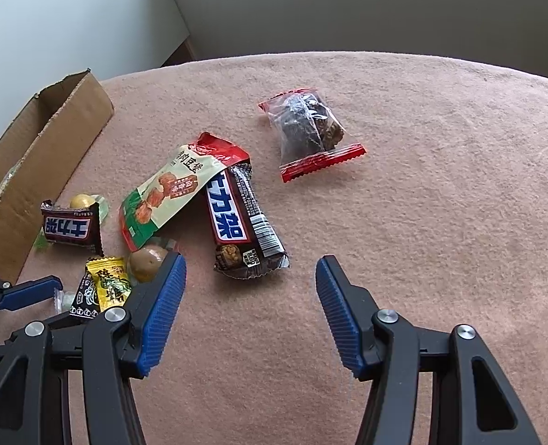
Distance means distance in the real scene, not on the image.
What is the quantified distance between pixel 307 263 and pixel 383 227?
47 mm

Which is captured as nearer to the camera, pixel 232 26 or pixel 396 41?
pixel 396 41

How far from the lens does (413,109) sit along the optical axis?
0.617 ft

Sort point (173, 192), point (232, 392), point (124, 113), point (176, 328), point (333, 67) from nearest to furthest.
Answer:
point (232, 392)
point (176, 328)
point (173, 192)
point (333, 67)
point (124, 113)

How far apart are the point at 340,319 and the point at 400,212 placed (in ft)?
0.302

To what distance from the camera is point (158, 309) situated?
84 millimetres

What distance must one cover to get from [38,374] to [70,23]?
587mm

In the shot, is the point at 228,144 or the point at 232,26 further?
the point at 232,26

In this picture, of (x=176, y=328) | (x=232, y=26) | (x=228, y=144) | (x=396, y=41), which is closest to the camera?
(x=176, y=328)

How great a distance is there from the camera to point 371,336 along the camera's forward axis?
0.250 feet

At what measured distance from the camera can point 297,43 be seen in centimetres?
62.6

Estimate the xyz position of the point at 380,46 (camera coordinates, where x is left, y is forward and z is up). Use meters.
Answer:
(-0.275, 0.569, 0.418)

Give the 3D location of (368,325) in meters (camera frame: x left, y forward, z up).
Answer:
(-0.028, 0.079, -0.031)

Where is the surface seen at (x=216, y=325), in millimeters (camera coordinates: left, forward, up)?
(30, 146, -56)

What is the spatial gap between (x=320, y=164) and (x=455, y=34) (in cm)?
64.3

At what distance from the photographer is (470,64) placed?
0.198m

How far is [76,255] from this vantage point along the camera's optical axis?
18.8cm

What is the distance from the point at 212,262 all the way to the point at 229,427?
0.096 meters

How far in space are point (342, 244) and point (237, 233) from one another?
0.191 feet

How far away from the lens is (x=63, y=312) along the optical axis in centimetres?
15.2

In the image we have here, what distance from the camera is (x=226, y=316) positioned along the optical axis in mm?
147

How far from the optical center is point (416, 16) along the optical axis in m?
0.468

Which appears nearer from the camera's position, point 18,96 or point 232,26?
point 18,96
